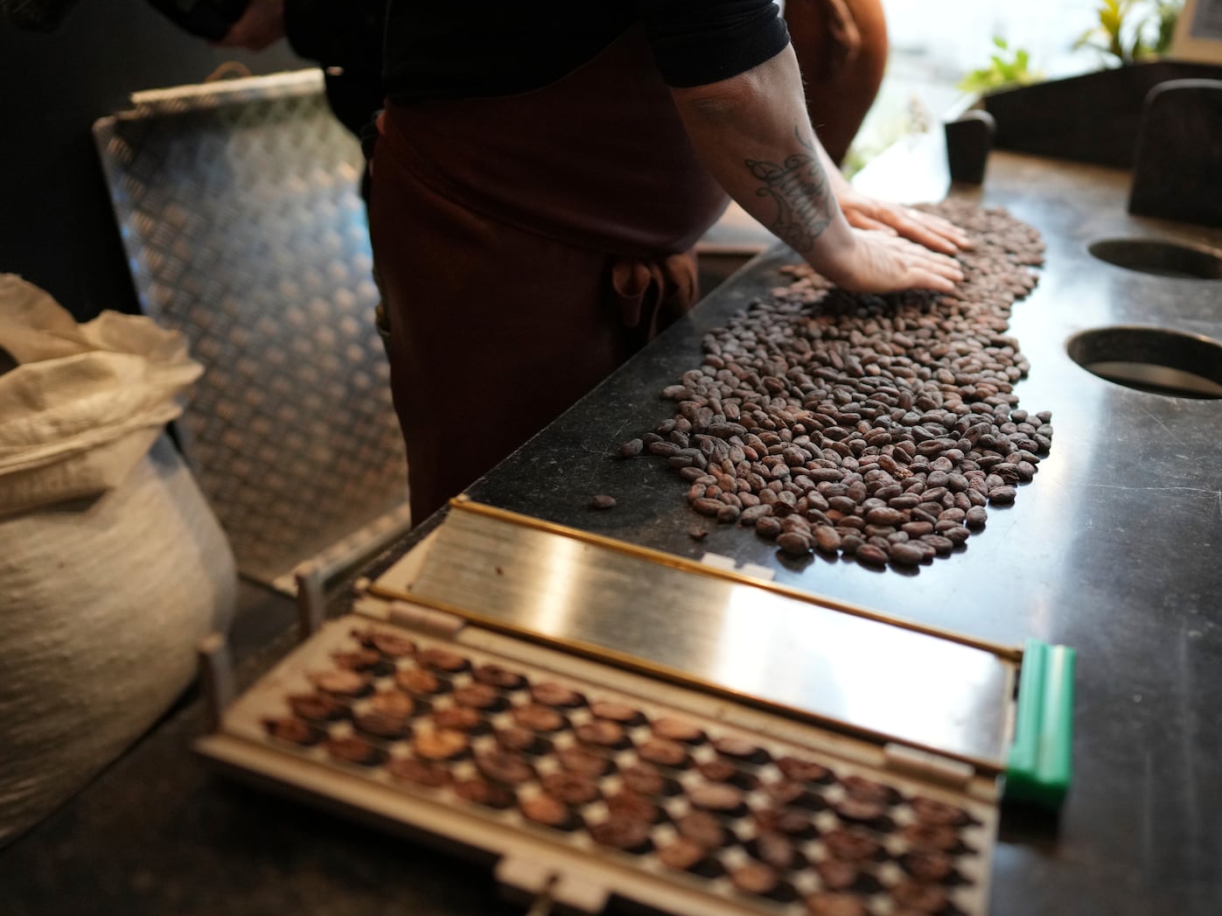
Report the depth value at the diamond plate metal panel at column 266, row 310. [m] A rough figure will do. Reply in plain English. The diamond plate metal panel at column 266, row 310 sits 1.9 metres from the camera.
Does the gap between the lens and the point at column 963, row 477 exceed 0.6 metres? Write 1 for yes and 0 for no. 1
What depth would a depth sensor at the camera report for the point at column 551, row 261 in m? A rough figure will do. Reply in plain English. From the lens, the point at column 551, row 261 is about 1.3 metres away.
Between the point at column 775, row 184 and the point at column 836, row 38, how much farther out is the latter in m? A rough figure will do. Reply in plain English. The extra depth of the point at column 836, row 38 over the point at column 775, row 184 is 0.3 metres.
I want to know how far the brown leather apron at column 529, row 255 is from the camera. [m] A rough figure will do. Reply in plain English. The depth at the brown leather apron at column 529, row 255 is 1.3 metres.
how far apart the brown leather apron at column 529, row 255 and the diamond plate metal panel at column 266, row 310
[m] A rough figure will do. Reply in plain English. Measured in 3D, the distance from the brown leather apron at column 529, row 255 to the diamond plate metal panel at column 266, row 310 is 0.7 metres.
